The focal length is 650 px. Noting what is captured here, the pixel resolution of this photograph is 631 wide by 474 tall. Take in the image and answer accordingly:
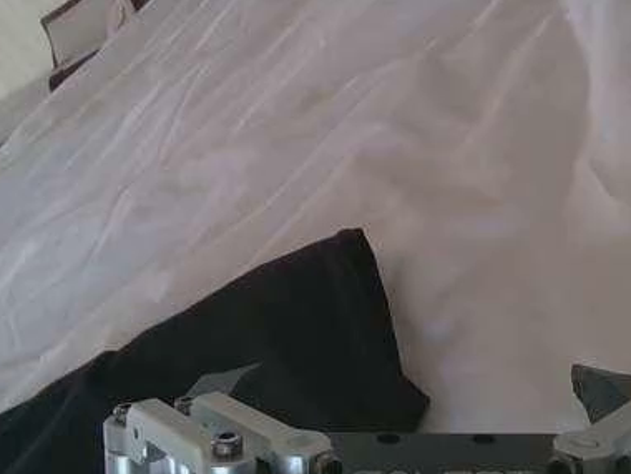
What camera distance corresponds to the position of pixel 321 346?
0.272 m

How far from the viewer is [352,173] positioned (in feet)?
1.312

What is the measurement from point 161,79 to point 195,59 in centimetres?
5.7

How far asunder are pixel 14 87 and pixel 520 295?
452.1 centimetres

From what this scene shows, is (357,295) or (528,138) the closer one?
(357,295)

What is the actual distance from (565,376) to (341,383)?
8.6 centimetres

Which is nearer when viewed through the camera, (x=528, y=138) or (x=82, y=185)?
(x=528, y=138)

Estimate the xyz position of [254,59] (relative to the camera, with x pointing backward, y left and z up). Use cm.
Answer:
(-69.3, 6.2, 18.7)

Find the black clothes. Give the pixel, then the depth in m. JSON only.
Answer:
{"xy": [249, 341], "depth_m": 0.290}

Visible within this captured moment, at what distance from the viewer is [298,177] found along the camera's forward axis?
1.440 feet

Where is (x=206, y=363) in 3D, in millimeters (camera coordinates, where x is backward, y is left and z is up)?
(-297, 47, -56)

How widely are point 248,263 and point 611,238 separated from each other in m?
0.213

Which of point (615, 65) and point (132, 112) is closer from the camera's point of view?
point (615, 65)

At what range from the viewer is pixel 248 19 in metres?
0.856

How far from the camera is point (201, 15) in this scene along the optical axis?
107.2cm

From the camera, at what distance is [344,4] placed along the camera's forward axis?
2.186 ft

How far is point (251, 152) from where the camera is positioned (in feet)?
1.677

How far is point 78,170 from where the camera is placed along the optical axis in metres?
0.762
